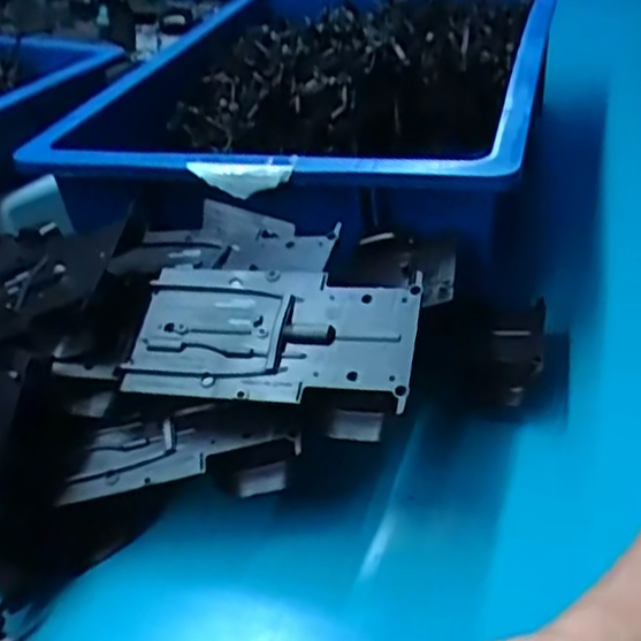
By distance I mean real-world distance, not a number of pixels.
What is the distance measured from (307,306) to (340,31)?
0.426 m

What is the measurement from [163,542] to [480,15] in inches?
22.03

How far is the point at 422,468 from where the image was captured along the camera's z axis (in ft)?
1.353

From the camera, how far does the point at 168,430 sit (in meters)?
0.367

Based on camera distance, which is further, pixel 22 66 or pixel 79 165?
pixel 22 66

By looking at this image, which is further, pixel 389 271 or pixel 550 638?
pixel 389 271

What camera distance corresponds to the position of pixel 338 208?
457 millimetres

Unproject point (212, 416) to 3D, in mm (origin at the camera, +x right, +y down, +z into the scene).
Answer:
(-50, 44, 365)

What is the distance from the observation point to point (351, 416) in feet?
1.132

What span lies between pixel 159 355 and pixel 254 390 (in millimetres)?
51

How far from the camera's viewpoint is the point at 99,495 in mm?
355

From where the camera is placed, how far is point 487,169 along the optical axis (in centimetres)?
41.7

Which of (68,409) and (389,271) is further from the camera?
(389,271)

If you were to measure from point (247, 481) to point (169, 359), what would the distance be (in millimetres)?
66

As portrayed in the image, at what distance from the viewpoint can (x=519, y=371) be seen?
1.394 feet

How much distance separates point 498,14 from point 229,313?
1.656 ft

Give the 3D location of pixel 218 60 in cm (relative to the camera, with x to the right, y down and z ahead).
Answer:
(-9.0, -22.9, 69.9)

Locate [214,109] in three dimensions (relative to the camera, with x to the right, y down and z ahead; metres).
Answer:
(-0.085, -0.168, 0.633)

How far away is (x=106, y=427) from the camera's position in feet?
1.231

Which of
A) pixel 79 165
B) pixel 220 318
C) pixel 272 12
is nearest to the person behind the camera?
pixel 220 318

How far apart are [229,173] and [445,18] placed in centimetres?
34.5

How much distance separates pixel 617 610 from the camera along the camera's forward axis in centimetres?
24.9

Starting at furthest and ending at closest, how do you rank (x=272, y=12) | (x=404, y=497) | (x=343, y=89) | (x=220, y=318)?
(x=272, y=12) > (x=343, y=89) > (x=404, y=497) > (x=220, y=318)
